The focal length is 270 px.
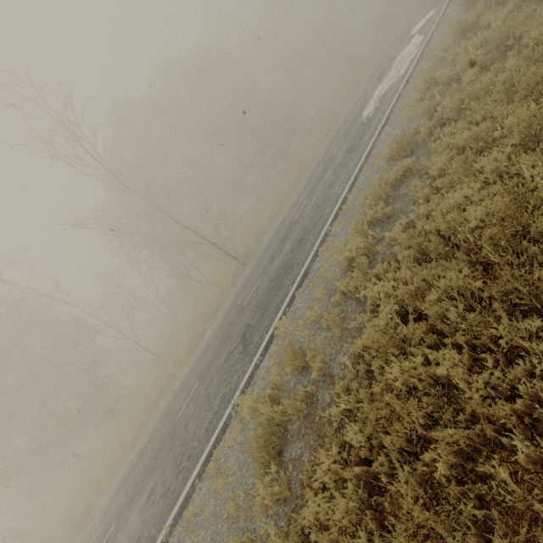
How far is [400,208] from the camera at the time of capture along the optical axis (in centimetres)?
684

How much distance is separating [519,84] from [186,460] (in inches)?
460

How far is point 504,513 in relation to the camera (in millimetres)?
2545

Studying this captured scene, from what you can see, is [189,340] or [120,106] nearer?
[189,340]

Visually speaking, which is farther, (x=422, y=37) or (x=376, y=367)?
(x=422, y=37)

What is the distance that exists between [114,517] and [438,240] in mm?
13257

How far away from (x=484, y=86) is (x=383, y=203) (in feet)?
11.4

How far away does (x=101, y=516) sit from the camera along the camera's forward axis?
35.6 ft

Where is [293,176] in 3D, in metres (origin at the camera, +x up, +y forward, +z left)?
(7.75, 22.05, -1.76)

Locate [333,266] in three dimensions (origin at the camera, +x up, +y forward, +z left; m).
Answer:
(0.14, 7.89, -1.79)

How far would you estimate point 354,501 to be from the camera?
3.35 m

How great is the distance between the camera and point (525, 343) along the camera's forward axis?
2766mm

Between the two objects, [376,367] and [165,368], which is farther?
[165,368]

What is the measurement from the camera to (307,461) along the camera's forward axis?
14.9 feet

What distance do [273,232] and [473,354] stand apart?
1366 centimetres

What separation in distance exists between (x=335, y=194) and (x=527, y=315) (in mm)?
8478

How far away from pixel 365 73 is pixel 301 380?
30.5m

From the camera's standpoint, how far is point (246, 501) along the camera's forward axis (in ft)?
16.8

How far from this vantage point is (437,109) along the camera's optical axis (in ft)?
27.8

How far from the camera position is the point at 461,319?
3684mm

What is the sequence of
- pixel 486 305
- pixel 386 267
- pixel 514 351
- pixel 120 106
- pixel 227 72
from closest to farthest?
pixel 514 351
pixel 486 305
pixel 386 267
pixel 120 106
pixel 227 72

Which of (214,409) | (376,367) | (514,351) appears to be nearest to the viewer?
(514,351)

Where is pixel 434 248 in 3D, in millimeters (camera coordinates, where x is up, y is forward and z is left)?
(427, 4969, -2989)
